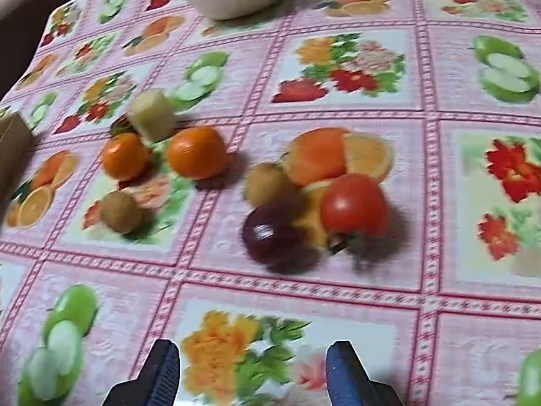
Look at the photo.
Do you know how wide the red tomato near (352, 205) is in m? Round it.
Answer: The real width of the red tomato near (352, 205) is roughly 0.03 meters.
Guess how far the red tomato near (352, 205) is from the lens. Measure in m. Round it.
Answer: The z-distance from the camera to the red tomato near (352, 205) is 0.16 meters.
